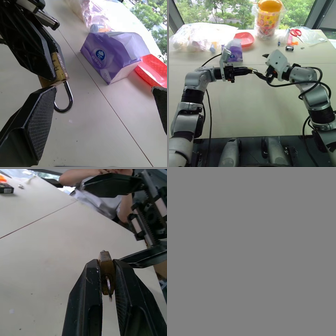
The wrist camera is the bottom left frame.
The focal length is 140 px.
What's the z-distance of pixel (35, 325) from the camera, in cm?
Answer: Approximately 17.3 cm.
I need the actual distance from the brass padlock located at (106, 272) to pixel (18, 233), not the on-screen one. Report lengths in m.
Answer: Approximately 0.262 m.
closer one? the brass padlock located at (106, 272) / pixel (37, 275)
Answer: The brass padlock located at (106, 272).
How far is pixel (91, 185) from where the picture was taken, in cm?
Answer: Approximately 13.4 cm.
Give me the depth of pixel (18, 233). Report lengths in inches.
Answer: Approximately 11.7 in.
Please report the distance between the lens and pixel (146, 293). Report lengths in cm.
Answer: Approximately 6.4 cm.
